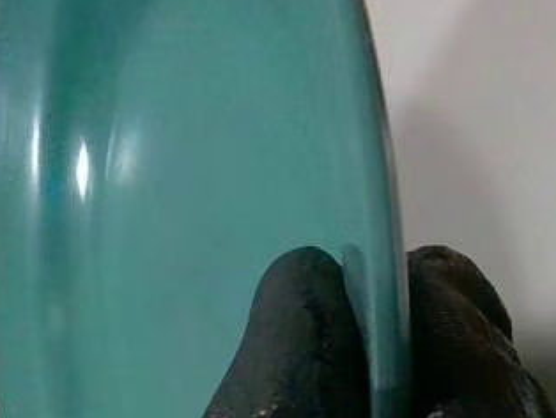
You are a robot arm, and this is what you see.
Pick the nearer of point <158, 402> and point <264, 124>.
point <264, 124>

Pick the nearer of point <401, 303> and point <144, 13>.
point <401, 303>

Pick the nearer of point <355, 323> and point <140, 25>.
point <355, 323>

Depth estimate for point <112, 291>, please. (in millimeters)
209 millimeters

